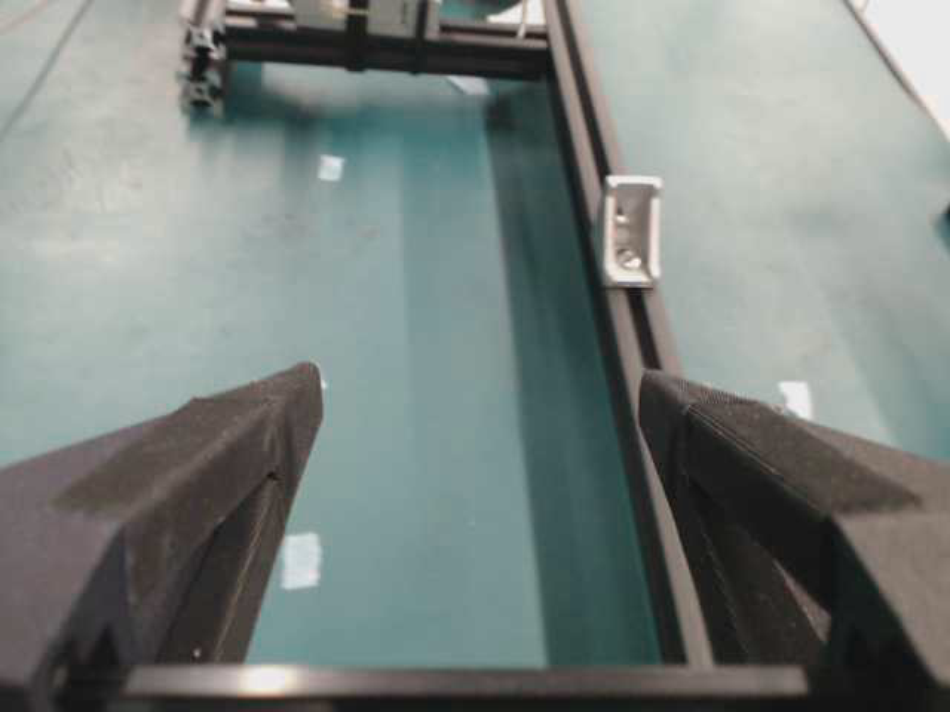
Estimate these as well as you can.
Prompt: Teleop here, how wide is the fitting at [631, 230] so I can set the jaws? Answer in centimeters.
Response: 2.1 centimeters.

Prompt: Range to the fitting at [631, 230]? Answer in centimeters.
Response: 33.8 centimeters.

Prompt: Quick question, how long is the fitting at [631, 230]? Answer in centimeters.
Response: 3.9 centimeters.

